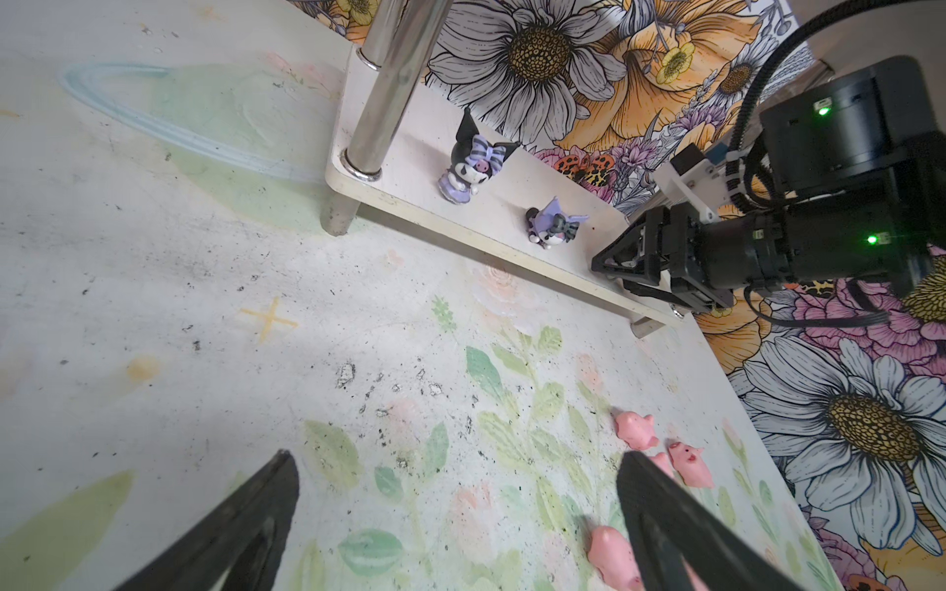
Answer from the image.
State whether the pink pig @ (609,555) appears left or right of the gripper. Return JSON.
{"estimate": "right"}
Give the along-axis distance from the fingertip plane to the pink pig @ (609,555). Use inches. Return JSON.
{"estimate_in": 2.9}
